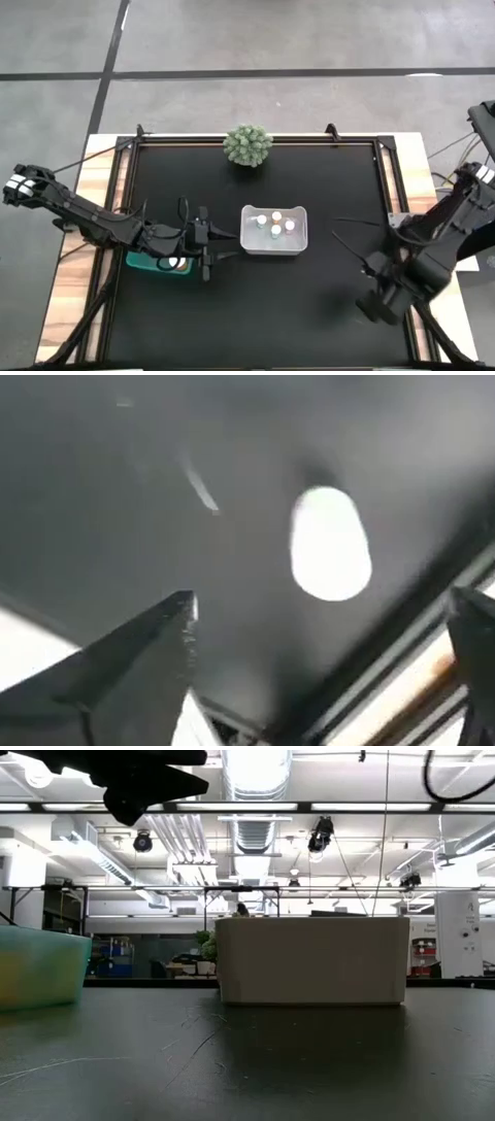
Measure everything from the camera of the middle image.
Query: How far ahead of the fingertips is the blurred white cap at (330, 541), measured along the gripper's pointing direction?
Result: Looks like 100 millimetres.
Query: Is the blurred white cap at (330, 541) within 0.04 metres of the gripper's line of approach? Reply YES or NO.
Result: YES.
